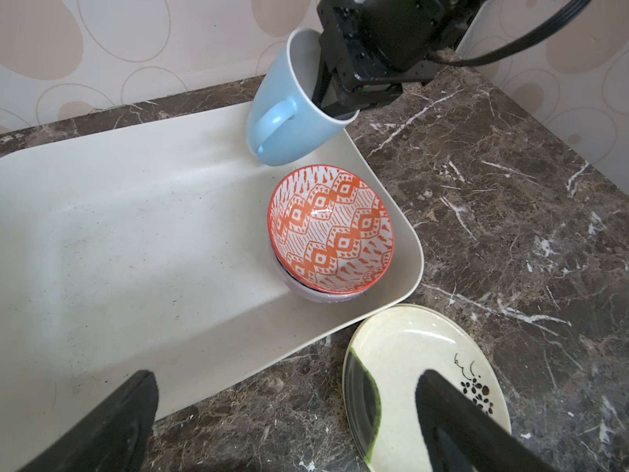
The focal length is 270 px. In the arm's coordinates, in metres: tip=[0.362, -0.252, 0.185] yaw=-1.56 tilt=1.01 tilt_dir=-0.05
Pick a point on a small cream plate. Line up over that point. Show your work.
Small cream plate: pixel (408, 340)
Spot straight below the gripper: (267, 399)
Offset right in the picture ≈ 0.141 m
Offset up in the picture ≈ 0.047 m
Picture right, in the arm's axes = (cos(yaw), sin(yaw)) = (cos(-1.56), sin(-1.56)) = (0.011, -1.000)
Picture up, in the arm's axes = (-sin(yaw), cos(yaw)) = (1.000, 0.011)
Move = offset right × picture right + offset up × picture up = 0.141 × (0.011, -1.000) + 0.047 × (1.000, 0.011) = (0.049, -0.140) m
Target = tip + move = (0.362, -0.252) + (0.049, -0.140) = (0.411, -0.392) m
Distance to move = √(0.049² + (-0.140)²) = 0.148 m
Already lined up (within 0.02 m)? 0.148 ≥ 0.02, so no
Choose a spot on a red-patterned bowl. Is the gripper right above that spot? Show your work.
Red-patterned bowl: pixel (329, 223)
Spot straight below the gripper: (267, 399)
Offset right in the picture ≈ 0.061 m
Offset up in the picture ≈ 0.151 m
Picture right, in the arm's axes = (cos(yaw), sin(yaw)) = (cos(-1.56), sin(-1.56)) = (0.011, -1.000)
Picture up, in the arm's axes = (-sin(yaw), cos(yaw)) = (1.000, 0.011)
Move = offset right × picture right + offset up × picture up = 0.061 × (0.011, -1.000) + 0.151 × (1.000, 0.011) = (0.152, -0.059) m
Target = tip + move = (0.362, -0.252) + (0.152, -0.059) = (0.514, -0.311) m
Distance to move = √(0.152² + (-0.059)²) = 0.163 m
Lined up (within 0.02 m)? 0.163 ≥ 0.02, so no
